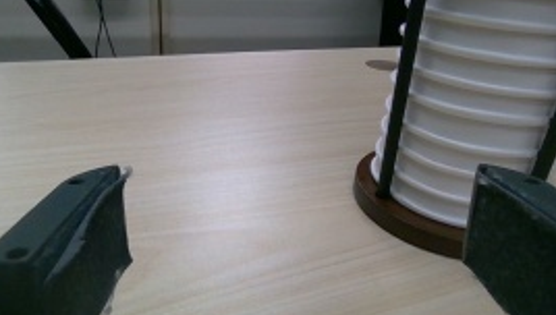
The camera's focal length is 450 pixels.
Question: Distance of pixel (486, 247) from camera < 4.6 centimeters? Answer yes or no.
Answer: no

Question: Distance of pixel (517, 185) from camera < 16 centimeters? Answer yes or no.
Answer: yes

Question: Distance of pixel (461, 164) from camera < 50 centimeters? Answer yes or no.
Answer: yes

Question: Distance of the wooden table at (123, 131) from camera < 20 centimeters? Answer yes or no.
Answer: no

